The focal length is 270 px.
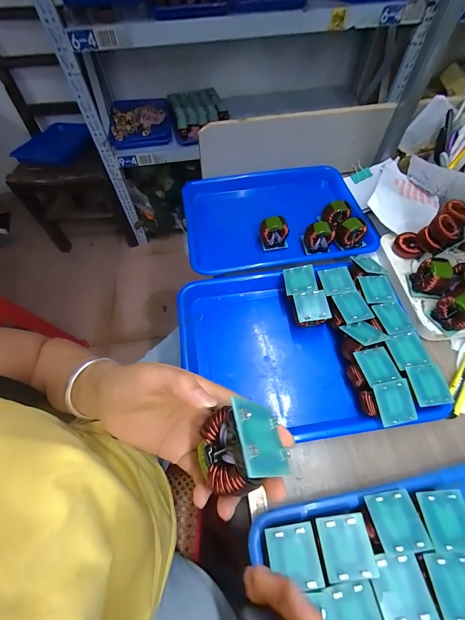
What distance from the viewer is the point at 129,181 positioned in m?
1.26

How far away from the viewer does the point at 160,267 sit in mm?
1527

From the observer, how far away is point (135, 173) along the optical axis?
143.3 centimetres

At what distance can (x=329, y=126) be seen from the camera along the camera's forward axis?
544 millimetres

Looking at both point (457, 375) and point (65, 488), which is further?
point (457, 375)

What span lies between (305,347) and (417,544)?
23.2 centimetres

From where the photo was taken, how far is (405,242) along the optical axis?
456 millimetres

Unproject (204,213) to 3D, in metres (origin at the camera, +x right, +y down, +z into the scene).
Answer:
(-0.066, -0.223, 0.630)

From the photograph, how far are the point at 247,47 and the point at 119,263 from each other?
118.2 cm

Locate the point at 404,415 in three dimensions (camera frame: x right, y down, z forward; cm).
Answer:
(19.9, 12.2, 31.5)

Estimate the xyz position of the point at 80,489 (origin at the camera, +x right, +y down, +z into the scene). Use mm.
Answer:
(-115, 135, 206)

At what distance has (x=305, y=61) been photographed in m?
1.10

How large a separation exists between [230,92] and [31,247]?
1453 millimetres

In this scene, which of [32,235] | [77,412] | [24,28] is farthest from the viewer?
[32,235]

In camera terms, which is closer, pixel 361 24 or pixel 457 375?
pixel 457 375

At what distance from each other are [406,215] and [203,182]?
39.9 centimetres

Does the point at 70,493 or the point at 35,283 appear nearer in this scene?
the point at 70,493

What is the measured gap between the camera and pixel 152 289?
62.19 inches

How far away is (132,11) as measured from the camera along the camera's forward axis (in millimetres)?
816

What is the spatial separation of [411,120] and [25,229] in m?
1.99

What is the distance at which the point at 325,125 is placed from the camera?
540mm

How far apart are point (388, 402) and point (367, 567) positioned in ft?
0.51

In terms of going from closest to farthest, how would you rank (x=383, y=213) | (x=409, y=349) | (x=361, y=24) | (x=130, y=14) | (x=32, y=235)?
(x=409, y=349) < (x=383, y=213) < (x=130, y=14) < (x=361, y=24) < (x=32, y=235)
